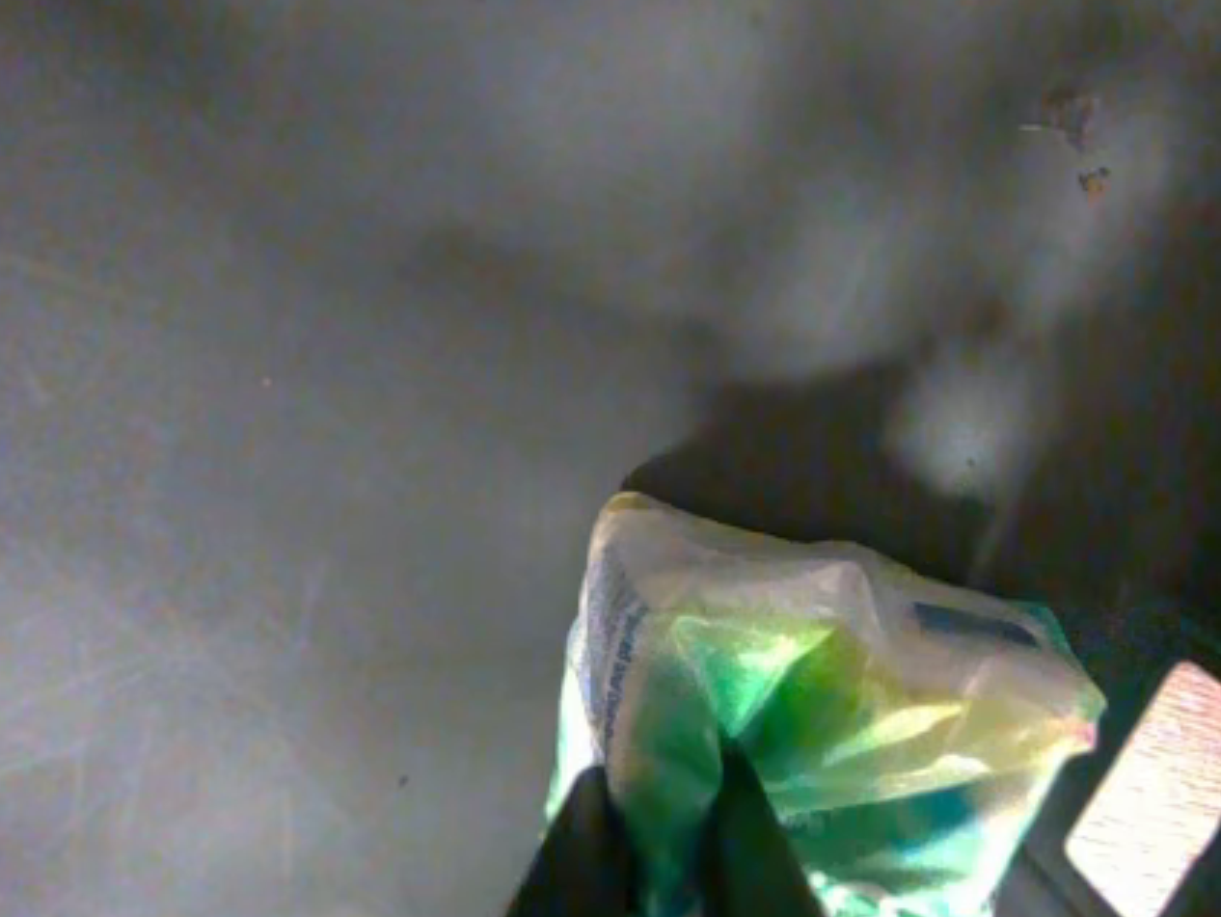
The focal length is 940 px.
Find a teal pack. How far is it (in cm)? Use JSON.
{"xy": [898, 695], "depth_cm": 9.0}
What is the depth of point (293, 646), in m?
0.094
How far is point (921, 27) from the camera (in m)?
0.082
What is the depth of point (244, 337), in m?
0.082
